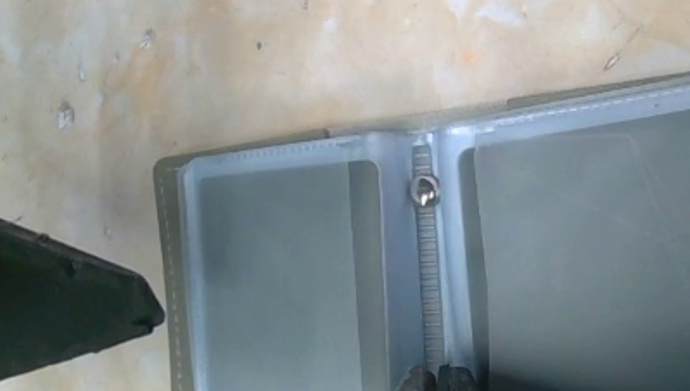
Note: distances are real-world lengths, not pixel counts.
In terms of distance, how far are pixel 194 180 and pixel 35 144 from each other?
89mm

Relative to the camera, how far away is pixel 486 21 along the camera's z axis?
14.9 centimetres

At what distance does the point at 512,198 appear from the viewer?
0.135 meters

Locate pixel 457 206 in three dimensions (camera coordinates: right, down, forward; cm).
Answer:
(2.2, 0.2, 14.4)

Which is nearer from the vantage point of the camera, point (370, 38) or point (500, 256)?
point (500, 256)

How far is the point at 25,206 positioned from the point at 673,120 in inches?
8.20

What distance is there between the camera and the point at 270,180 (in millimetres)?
169

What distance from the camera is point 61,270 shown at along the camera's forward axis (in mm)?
171

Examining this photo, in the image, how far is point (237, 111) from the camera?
193 millimetres

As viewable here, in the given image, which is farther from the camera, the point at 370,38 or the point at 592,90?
the point at 370,38

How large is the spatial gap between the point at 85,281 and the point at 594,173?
0.364 feet

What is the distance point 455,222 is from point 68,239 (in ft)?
0.464

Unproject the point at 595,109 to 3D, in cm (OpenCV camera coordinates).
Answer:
(4.2, -1.5, 12.3)

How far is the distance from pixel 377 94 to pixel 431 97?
14 mm

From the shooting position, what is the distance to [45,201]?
24.8cm

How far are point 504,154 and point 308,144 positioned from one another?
0.146 feet

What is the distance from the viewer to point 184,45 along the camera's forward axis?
0.677ft

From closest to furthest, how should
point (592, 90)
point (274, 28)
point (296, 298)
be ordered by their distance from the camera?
point (592, 90)
point (296, 298)
point (274, 28)

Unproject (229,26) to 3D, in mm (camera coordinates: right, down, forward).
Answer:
(-27, -41, 196)

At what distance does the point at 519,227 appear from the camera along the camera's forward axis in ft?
0.439

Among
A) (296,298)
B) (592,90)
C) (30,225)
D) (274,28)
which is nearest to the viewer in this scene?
(592,90)

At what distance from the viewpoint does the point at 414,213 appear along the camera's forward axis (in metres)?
0.150

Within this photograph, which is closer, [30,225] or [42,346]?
[42,346]
